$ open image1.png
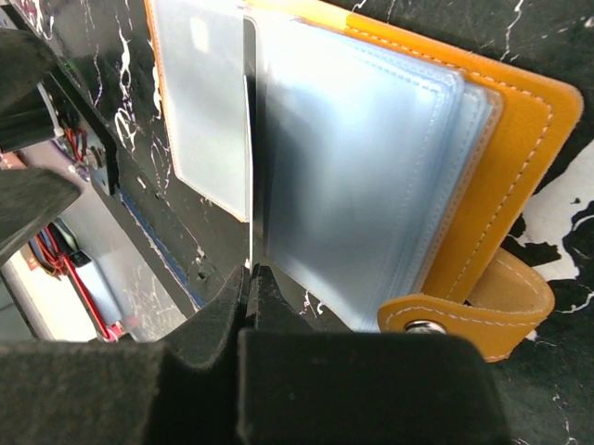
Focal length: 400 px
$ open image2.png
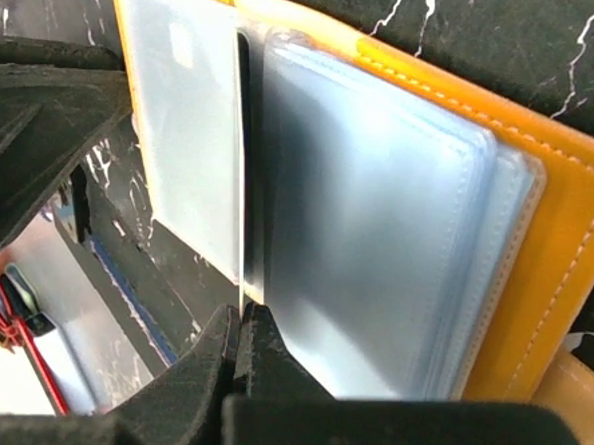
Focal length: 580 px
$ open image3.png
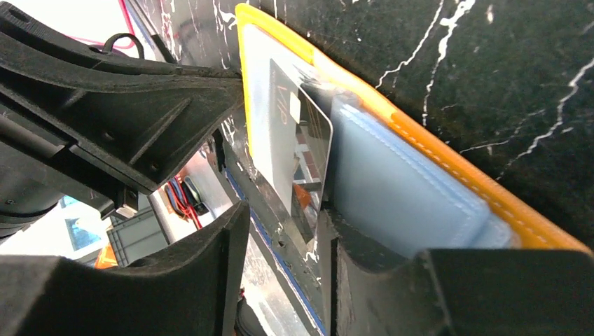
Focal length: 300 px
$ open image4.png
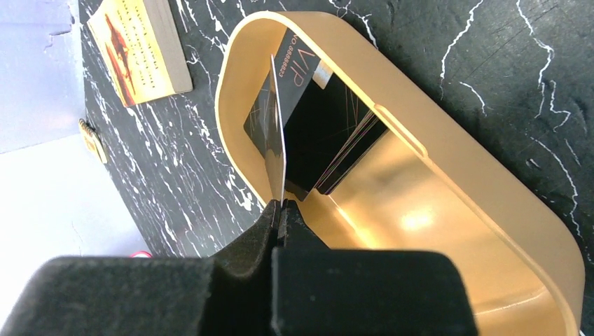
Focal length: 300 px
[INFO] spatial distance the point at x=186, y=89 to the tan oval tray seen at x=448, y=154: 9.6 inches.
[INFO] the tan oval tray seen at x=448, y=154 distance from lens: 4.2 inches.
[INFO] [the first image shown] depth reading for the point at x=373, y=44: 4.0 inches.
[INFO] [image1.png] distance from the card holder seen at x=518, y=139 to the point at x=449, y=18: 1.2 inches.
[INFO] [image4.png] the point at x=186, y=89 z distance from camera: 11.0 inches.
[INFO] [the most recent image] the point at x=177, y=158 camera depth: 15.1 inches.
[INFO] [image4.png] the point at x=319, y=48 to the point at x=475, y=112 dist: 2.7 inches.
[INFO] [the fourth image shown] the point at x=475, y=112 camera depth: 4.9 inches.
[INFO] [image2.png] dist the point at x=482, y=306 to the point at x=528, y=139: 1.3 inches.
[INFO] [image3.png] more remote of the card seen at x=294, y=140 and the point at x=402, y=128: The card seen at x=294, y=140.
